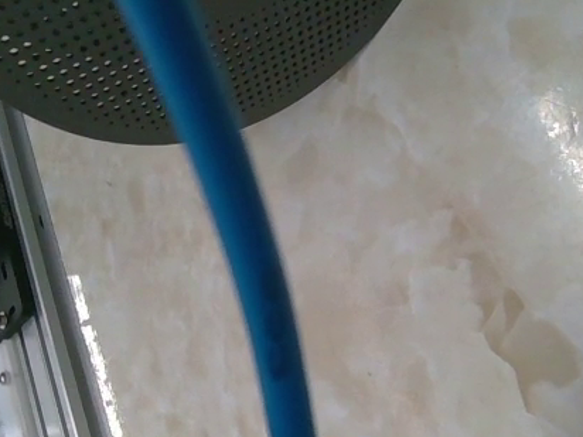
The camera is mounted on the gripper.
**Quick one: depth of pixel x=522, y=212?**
roughly 20.9 centimetres

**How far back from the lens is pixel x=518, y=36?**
roughly 21.6 centimetres

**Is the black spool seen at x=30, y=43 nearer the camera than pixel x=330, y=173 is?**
yes

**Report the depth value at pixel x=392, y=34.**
roughly 25.2 centimetres

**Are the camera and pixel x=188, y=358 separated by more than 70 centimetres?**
no

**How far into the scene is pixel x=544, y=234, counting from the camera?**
roughly 20.3 centimetres

